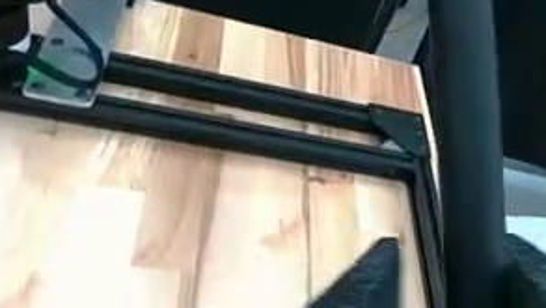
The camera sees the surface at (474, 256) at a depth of 0.09 m.
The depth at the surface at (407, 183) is 0.56 m.
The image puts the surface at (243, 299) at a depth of 0.45 m.
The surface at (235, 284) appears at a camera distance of 0.46 m.
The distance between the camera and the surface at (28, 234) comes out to 0.45 m.
